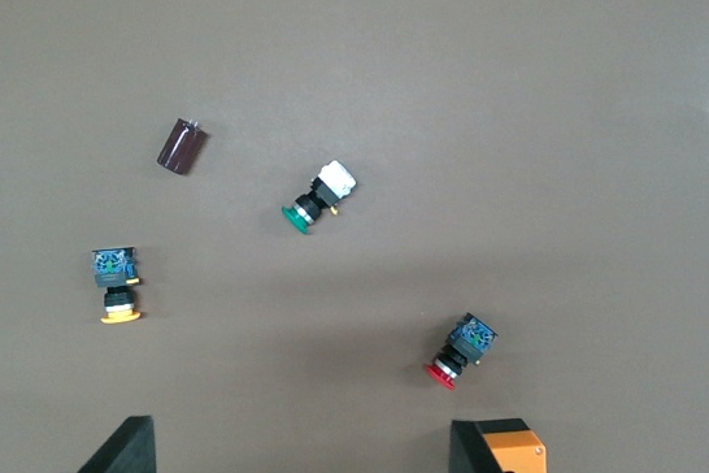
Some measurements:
Along the gripper's forward direction, how far do the fingertips have left to the orange-yellow-capped button @ (118, 283), in cm? A rough figure will do. Write numbers in words. thirty-six centimetres
